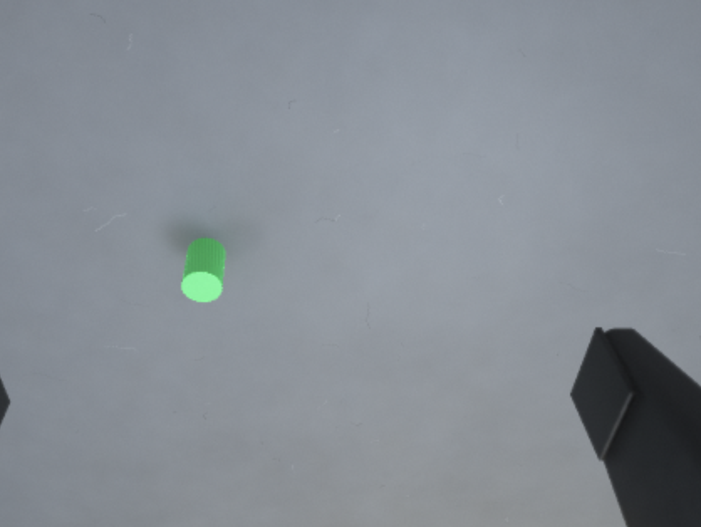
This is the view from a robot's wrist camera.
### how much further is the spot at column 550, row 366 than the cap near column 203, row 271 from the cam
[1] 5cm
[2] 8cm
2

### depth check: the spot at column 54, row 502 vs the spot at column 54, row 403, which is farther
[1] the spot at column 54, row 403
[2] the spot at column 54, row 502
2

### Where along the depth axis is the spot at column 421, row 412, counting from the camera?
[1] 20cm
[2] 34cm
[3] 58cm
2

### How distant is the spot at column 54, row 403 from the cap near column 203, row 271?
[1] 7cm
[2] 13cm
2

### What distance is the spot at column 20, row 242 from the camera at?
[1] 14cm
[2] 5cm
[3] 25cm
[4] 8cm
3

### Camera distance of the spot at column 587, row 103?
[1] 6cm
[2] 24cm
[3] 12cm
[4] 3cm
2

